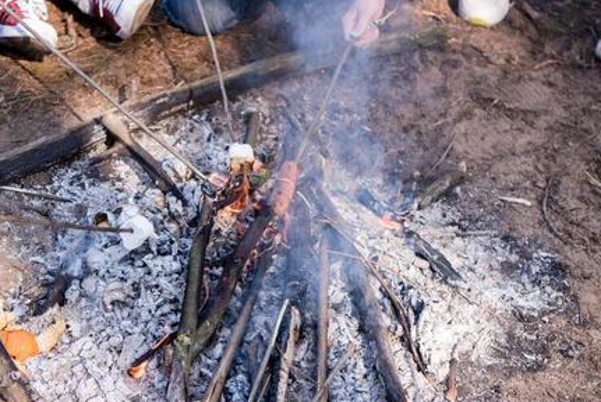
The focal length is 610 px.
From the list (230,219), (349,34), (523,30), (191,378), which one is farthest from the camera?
(523,30)

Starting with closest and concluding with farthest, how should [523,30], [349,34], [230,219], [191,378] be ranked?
1. [191,378]
2. [230,219]
3. [349,34]
4. [523,30]

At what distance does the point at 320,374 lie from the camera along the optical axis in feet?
7.55

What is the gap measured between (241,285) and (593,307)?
5.27 feet

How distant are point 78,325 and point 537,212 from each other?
7.63ft

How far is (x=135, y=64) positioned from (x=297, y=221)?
1538mm

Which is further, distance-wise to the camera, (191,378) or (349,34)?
(349,34)

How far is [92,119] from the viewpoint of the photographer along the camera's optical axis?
3076 mm

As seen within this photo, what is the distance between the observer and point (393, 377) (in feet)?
7.76

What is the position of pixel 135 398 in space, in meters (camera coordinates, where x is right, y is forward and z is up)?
(-0.62, 2.28, -0.75)

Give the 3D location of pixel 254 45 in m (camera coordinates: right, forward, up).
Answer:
(-0.30, 3.87, 0.99)

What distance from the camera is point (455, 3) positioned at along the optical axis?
4486 mm

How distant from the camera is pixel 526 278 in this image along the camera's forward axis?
2.93 m

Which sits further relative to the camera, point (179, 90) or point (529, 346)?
point (179, 90)

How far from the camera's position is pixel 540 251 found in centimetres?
306

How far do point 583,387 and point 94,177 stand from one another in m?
2.40

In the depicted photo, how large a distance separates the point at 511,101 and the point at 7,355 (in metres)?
3.16

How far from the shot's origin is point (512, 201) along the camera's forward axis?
3.28 metres

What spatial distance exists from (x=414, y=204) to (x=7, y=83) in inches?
92.3

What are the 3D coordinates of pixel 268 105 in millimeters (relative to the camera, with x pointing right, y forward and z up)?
(-188, 3527, 554)

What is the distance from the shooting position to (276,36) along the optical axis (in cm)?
397

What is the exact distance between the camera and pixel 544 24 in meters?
4.47

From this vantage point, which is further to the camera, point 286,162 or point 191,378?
point 286,162
